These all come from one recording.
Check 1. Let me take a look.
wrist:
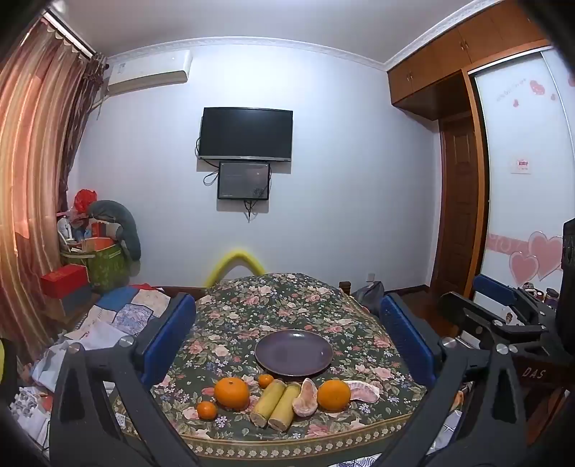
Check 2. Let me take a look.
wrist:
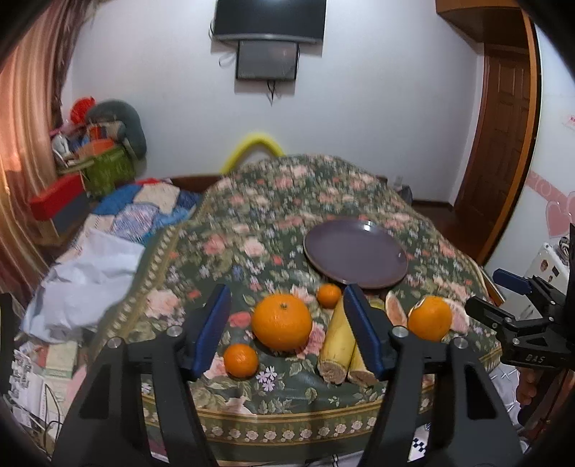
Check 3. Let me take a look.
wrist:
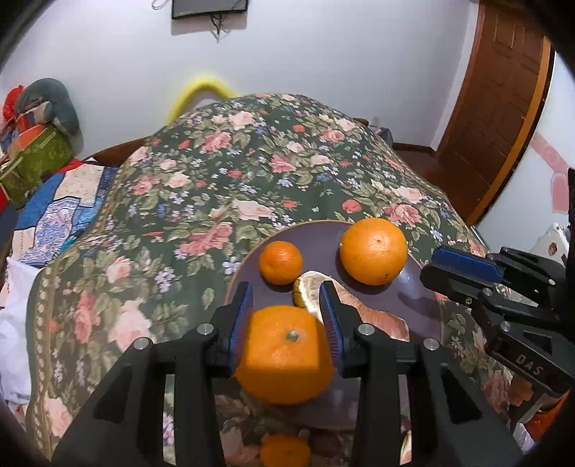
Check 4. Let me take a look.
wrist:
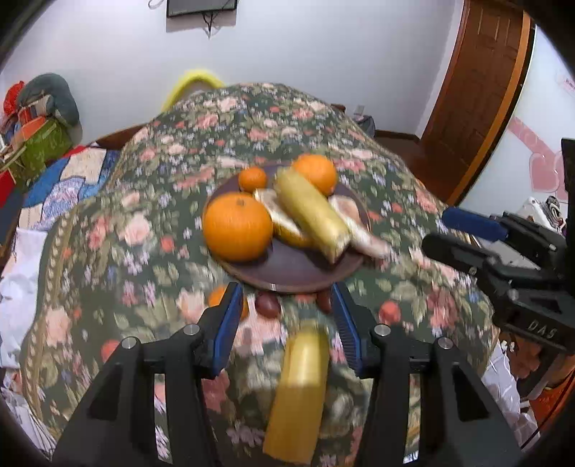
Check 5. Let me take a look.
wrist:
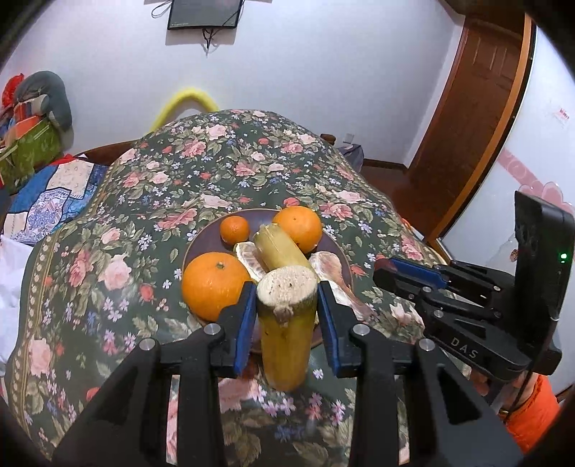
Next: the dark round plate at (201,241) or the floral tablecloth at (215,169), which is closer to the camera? The dark round plate
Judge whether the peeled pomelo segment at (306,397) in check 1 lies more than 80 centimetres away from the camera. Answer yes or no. No
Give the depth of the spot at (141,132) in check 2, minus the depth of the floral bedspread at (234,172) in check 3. 86 centimetres
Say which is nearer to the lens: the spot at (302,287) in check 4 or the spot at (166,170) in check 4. The spot at (302,287) in check 4
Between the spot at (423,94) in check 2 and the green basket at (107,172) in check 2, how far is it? 246 centimetres
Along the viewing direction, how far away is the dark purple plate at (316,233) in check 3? 22 centimetres
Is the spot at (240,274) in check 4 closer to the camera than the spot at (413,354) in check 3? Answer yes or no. No
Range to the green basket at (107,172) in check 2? 103 centimetres
